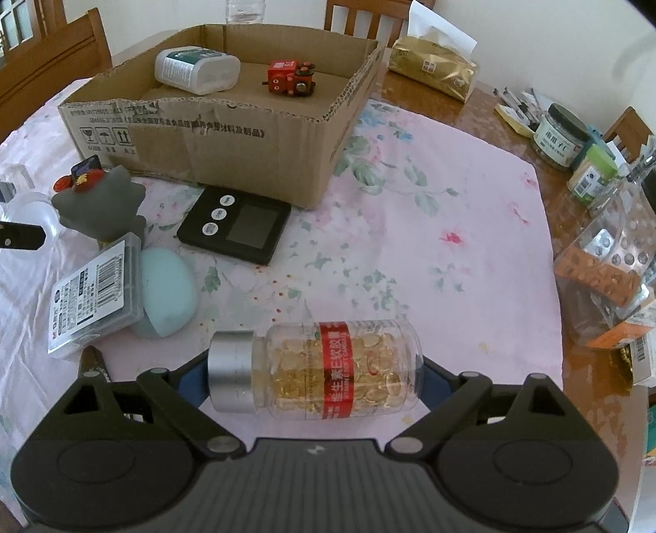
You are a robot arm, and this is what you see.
The point at 310,177 or the capsule bottle seen at 322,370: which one is nearer the camera? Return JSON. -> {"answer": "capsule bottle seen at 322,370"}
The point at 168,87 or the point at 66,244: which one is nearer the camera? Return JSON. -> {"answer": "point at 66,244"}
The point at 536,205 or the point at 173,402: which one is nearer the camera? Return JSON. -> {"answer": "point at 173,402"}
The point at 475,116 or the point at 442,152: which one is nearer the camera? Return JSON. -> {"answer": "point at 442,152"}
